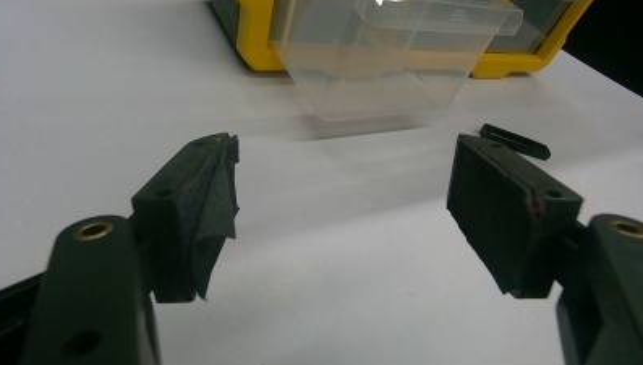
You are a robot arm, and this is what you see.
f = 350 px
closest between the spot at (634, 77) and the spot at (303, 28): The spot at (303, 28).
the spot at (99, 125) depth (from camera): 194 millimeters.
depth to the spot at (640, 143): 386 millimeters.
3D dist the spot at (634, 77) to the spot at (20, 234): 1020 millimeters.
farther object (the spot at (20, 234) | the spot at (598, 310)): The spot at (20, 234).
